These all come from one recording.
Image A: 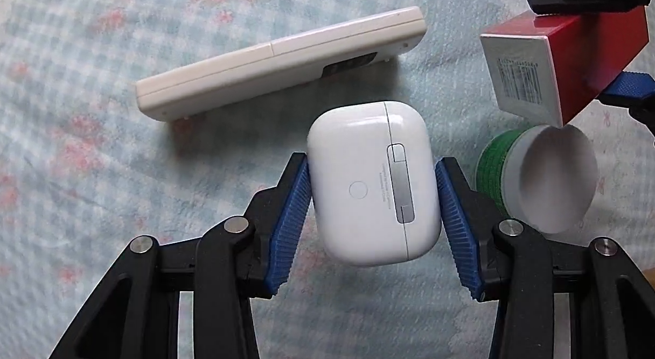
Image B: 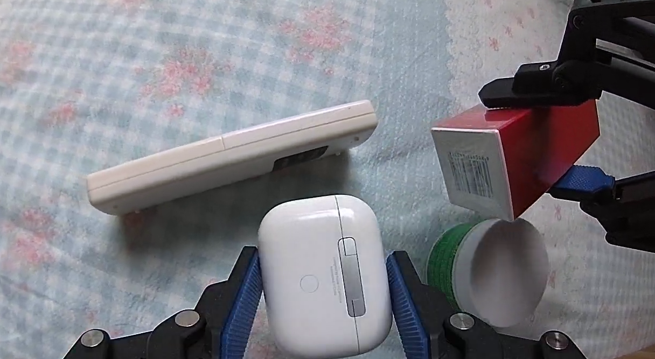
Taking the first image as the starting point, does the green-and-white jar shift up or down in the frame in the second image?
down
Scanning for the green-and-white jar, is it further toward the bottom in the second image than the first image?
yes
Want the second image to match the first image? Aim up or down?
down
